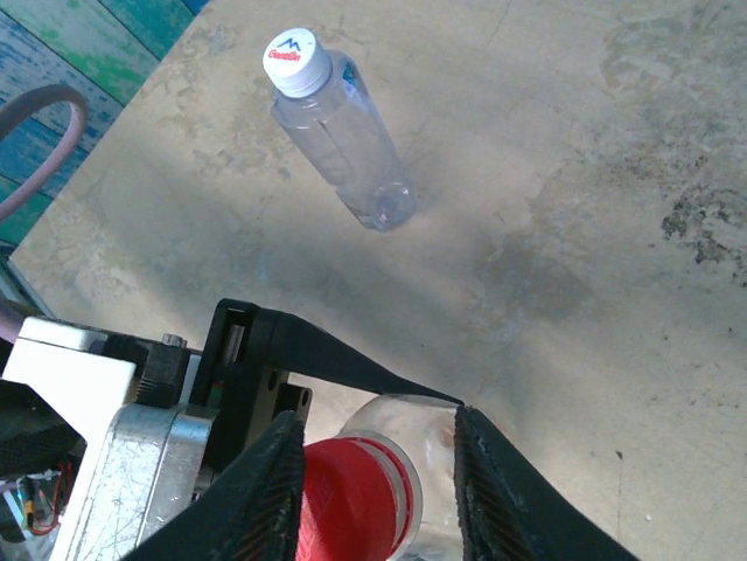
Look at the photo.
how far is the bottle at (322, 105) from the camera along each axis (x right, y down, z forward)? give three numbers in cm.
(-2.8, -9.5, 25.2)

